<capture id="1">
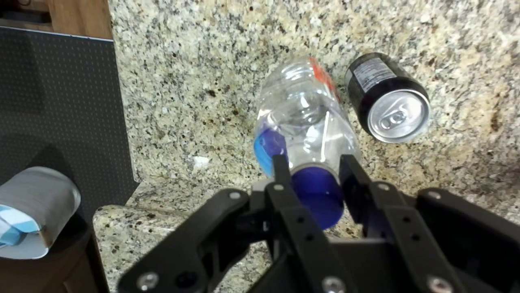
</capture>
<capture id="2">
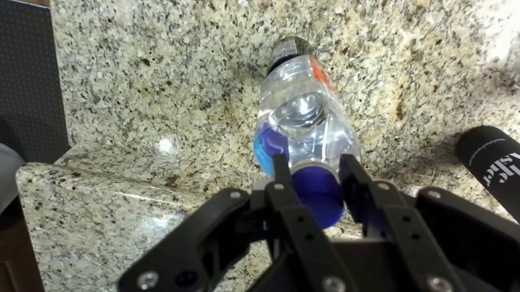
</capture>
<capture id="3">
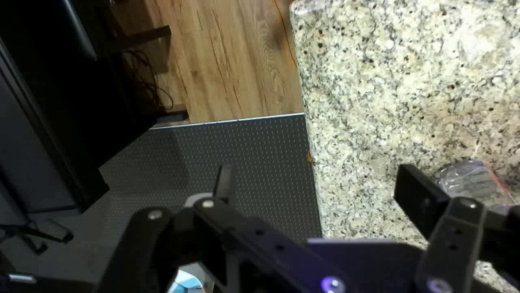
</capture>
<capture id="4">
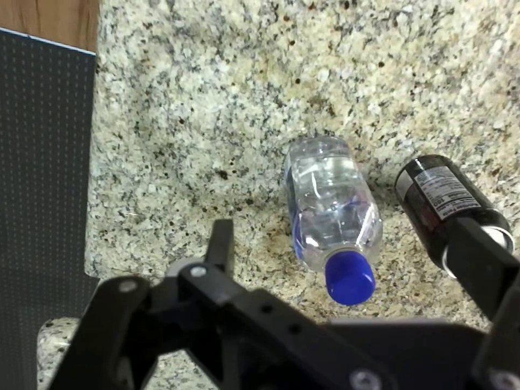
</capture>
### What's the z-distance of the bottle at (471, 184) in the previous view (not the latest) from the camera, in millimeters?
The camera sees the bottle at (471, 184) in the previous view (not the latest) at a depth of 373 millimetres.

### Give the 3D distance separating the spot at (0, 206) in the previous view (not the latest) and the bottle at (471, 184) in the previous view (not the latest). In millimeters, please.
Taking depth into account, the spot at (0, 206) in the previous view (not the latest) and the bottle at (471, 184) in the previous view (not the latest) are 1268 millimetres apart.

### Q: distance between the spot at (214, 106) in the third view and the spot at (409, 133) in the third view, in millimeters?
The 3D distance between the spot at (214, 106) in the third view and the spot at (409, 133) in the third view comes to 1159 millimetres.

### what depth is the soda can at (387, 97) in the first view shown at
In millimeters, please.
From the look of it, the soda can at (387, 97) in the first view shown is 267 millimetres from the camera.

